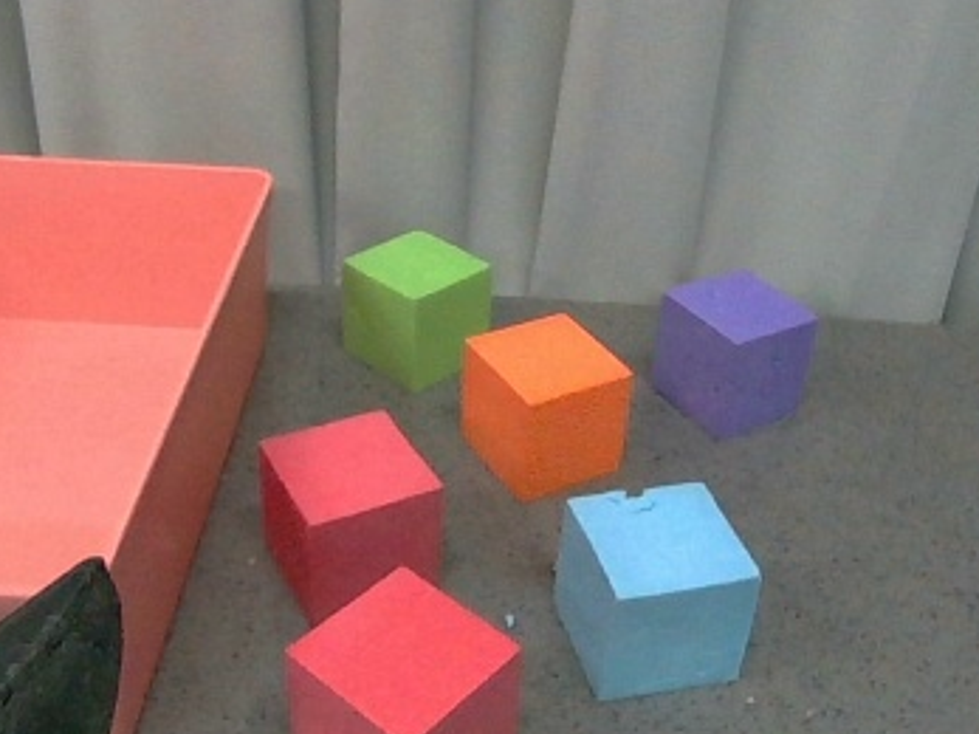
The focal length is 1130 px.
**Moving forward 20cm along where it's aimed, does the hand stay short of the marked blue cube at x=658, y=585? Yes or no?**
Yes.

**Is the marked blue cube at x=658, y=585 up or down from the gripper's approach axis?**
Down.

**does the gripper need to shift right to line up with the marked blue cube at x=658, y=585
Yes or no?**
Yes.

